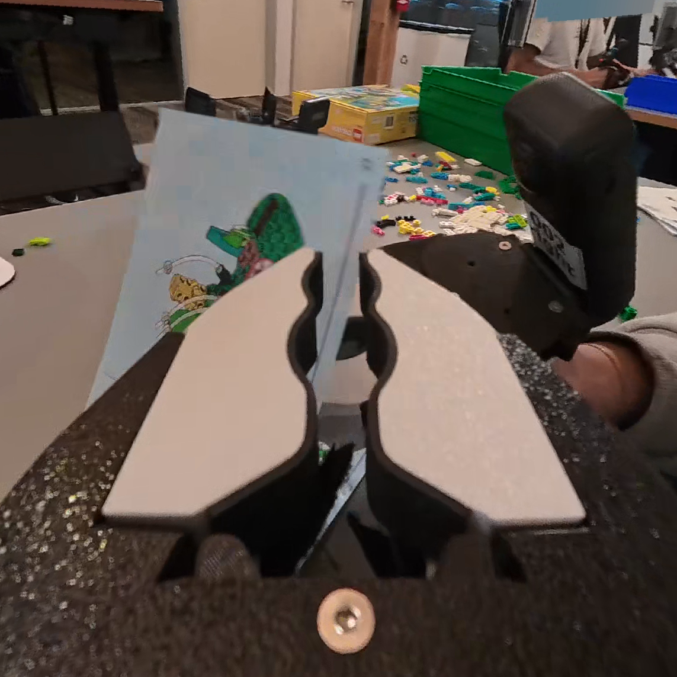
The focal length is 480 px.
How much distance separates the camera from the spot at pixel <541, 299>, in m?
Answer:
About 0.203 m.
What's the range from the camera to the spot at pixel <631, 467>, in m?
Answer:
About 0.072 m.
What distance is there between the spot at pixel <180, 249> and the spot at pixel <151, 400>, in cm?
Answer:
About 10.8 cm.
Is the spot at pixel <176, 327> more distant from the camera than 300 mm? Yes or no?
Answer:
No.
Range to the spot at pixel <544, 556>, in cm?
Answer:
About 6.2 cm.
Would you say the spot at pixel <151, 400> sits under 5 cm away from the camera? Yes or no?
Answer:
No.
